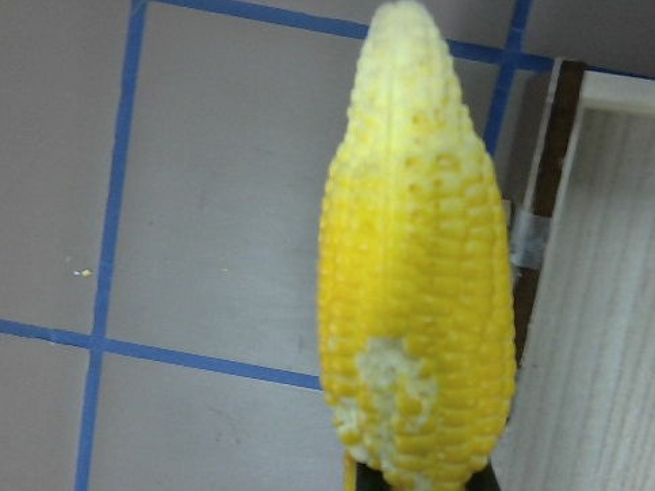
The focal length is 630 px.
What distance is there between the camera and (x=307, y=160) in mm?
404

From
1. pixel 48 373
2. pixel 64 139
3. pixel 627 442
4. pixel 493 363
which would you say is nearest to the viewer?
pixel 493 363

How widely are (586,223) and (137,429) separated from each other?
1.097 feet

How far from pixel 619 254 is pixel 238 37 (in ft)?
0.888

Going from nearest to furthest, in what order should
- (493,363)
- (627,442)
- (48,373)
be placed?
(493,363), (627,442), (48,373)

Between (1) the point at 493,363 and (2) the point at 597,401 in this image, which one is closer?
(1) the point at 493,363

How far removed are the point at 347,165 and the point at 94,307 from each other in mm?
349

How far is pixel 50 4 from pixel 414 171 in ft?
1.188

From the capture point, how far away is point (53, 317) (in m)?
0.440

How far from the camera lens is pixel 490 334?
13.1cm

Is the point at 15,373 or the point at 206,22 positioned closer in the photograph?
the point at 206,22

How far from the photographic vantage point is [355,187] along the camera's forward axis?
0.131m

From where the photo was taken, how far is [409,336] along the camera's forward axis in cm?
12.6

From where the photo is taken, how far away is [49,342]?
44.4cm

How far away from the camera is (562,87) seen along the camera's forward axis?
0.927 ft

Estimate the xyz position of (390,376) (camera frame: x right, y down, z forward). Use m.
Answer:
(0.013, 0.027, 0.127)

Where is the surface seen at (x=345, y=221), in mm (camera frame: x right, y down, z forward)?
(4, -5, 132)

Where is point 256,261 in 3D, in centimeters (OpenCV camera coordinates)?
(-4.7, 1.1, 41.9)

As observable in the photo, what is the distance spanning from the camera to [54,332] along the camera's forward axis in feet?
1.450

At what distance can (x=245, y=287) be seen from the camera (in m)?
0.423

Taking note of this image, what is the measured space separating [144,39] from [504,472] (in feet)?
1.195

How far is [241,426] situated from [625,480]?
0.260m

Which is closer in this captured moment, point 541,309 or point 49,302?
point 541,309
